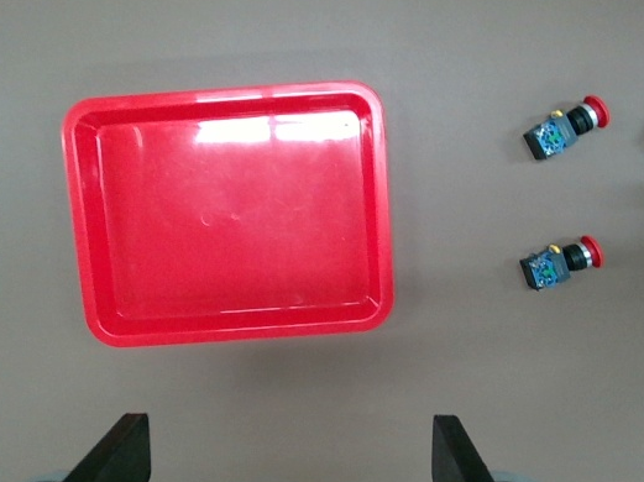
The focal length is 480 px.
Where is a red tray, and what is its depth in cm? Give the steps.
Pixel: (78, 215)
Endpoints: (74, 225), (388, 204)
Size in the image = √((388 − 74)² + (225 − 204)²) = 315 px
Physical size ≈ 33.2 cm
Depth = focal length × physical size ÷ size in the image = 480 × 33.2 ÷ 315 = 50.6 cm
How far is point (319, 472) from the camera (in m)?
0.572
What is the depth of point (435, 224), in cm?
53.7
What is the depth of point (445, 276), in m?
0.545
